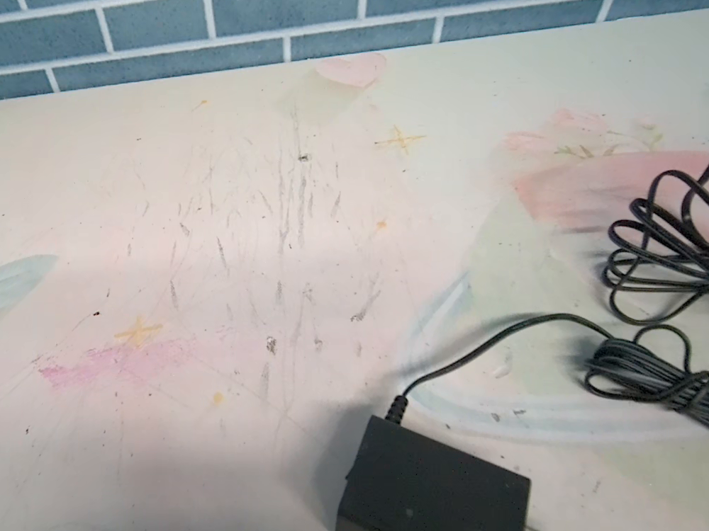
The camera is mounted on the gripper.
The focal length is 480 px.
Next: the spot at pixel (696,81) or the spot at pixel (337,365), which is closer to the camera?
the spot at pixel (337,365)
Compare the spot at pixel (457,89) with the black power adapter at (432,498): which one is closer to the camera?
the black power adapter at (432,498)
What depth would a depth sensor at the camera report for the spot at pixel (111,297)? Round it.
0.23 m
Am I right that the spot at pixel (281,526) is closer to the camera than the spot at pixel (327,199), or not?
yep
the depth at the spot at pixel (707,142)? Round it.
0.33 m
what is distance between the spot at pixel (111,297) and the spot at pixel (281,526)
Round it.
0.14 m
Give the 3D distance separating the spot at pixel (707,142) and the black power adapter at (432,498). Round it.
0.27 m
